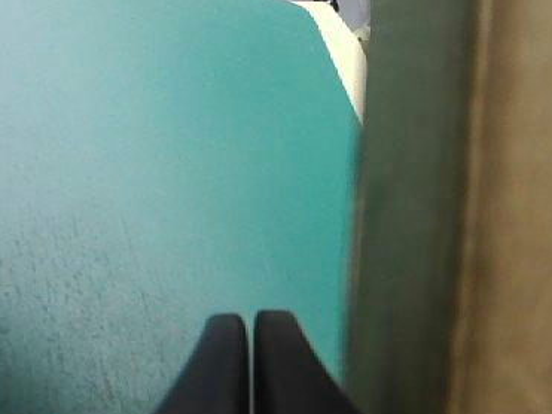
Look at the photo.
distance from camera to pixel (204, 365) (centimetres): 9.7
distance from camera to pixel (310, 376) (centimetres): 9.5
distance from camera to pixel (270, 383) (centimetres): 9.4
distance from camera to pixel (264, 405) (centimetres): 9.6
